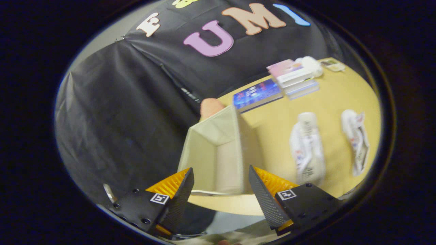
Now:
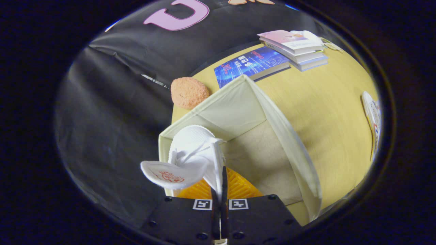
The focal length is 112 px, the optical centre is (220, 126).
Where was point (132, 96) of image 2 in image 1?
[171, 103]
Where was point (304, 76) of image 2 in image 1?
[289, 105]
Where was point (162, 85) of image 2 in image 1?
[194, 99]
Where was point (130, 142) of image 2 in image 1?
[162, 134]
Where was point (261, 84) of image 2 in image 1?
[257, 111]
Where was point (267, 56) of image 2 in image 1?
[268, 88]
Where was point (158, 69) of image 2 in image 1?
[194, 86]
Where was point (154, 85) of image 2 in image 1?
[188, 98]
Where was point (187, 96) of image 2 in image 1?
[211, 112]
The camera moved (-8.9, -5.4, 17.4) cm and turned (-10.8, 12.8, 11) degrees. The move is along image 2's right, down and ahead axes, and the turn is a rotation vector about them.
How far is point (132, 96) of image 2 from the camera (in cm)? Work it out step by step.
Same point in image 1: (171, 103)
Lens distortion: too large to triangulate
Depth by eye ≈ 44.9 cm
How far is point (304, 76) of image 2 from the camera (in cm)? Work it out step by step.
Same point in image 1: (289, 105)
Lens distortion: too large to triangulate
Depth by eye ≈ 23.8 cm
